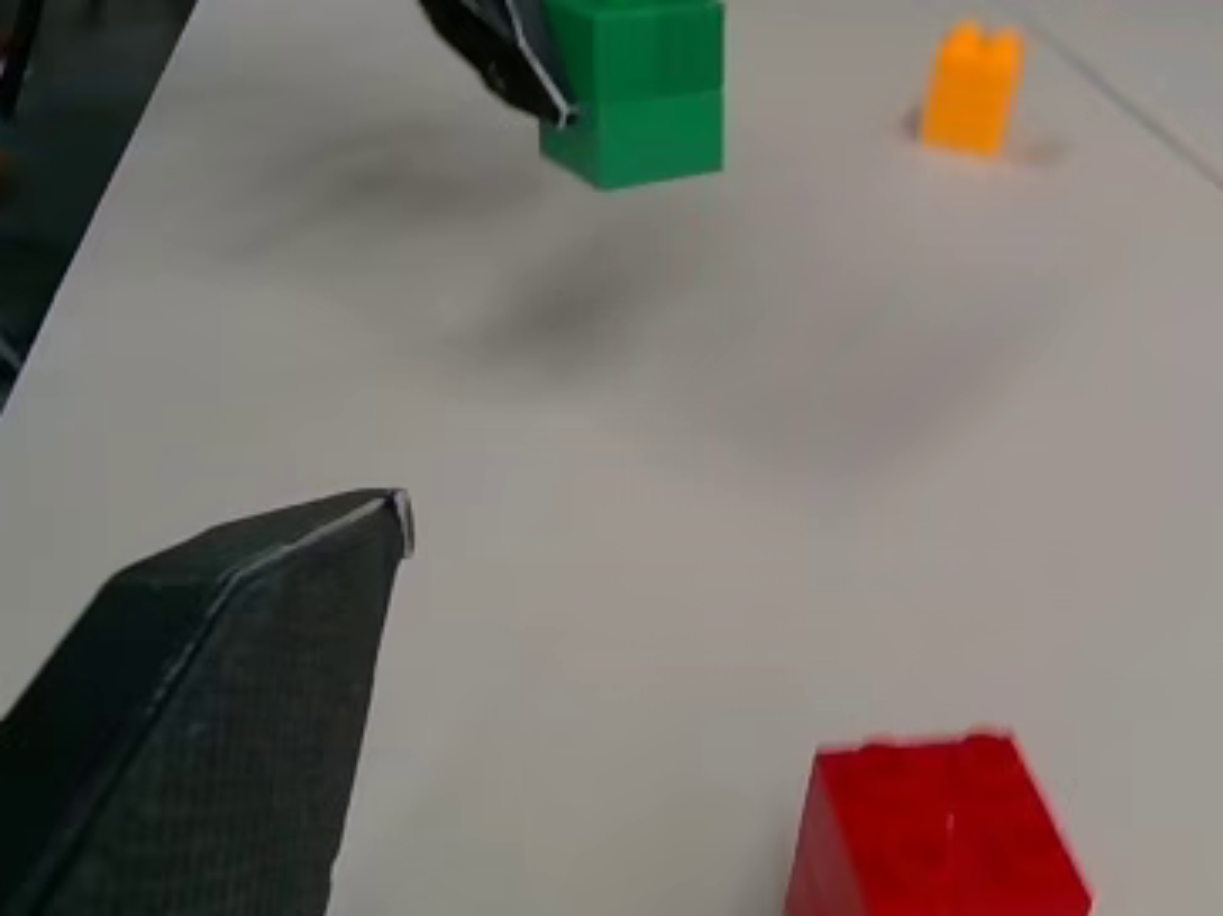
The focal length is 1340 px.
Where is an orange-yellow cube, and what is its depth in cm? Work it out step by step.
Location: (978, 65)
Opposite edges: (959, 148), (987, 33)
Size in the image = √((987 - 959)² + (148 - 33)²) = 118 px
Physical size ≈ 4.5 cm
Depth = focal length × physical size / size in the image = 1340 × 4.5 / 118 = 51.1 cm
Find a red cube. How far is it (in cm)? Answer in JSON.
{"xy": [938, 904], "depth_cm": 16.9}
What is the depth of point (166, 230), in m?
0.36
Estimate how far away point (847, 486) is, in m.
0.30
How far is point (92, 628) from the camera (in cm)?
6.9
